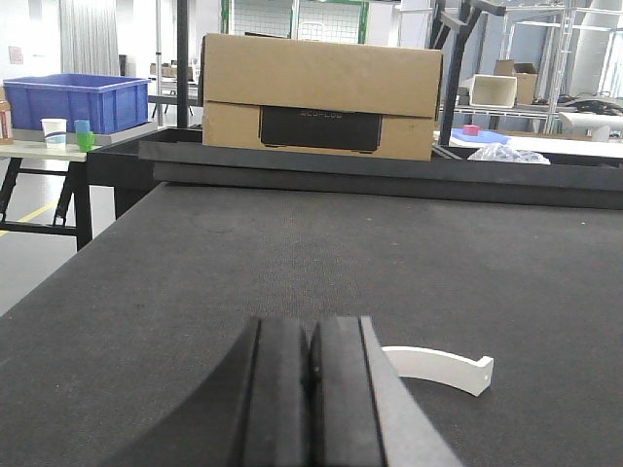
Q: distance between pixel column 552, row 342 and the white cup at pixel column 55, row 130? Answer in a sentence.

It comes to 134.3 cm.

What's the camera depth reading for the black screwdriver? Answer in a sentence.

I don't see the black screwdriver anywhere in the frame.

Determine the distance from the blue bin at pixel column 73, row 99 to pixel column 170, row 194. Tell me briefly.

Roughly 76.6 cm.

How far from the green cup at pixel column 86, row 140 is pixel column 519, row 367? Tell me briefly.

~123.2 cm

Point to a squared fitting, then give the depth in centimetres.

I can't find the squared fitting in this picture.

